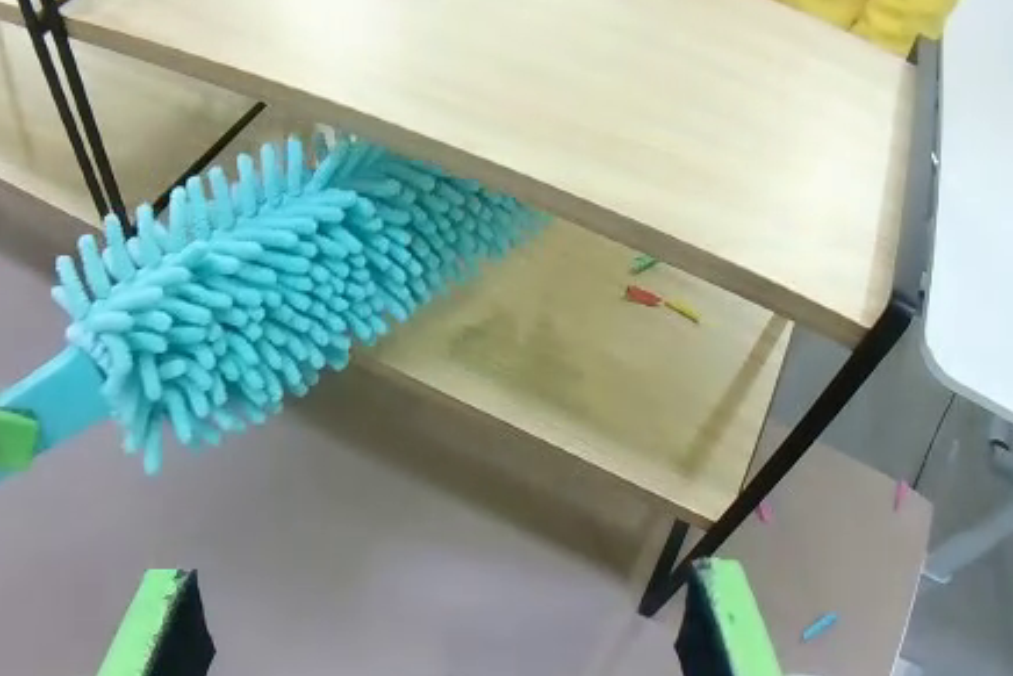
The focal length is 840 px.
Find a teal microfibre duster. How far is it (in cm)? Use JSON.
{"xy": [210, 317], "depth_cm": 32.9}
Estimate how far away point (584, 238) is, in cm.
53.0
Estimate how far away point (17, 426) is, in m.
0.303
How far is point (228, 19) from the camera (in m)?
0.360
